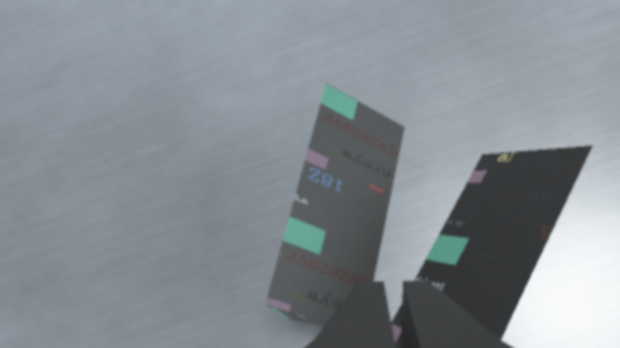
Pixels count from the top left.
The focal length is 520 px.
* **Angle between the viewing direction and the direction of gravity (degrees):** 29°
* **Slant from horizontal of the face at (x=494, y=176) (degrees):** 45°
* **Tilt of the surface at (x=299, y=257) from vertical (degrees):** 46°
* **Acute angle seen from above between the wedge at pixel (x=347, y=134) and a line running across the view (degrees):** 76°
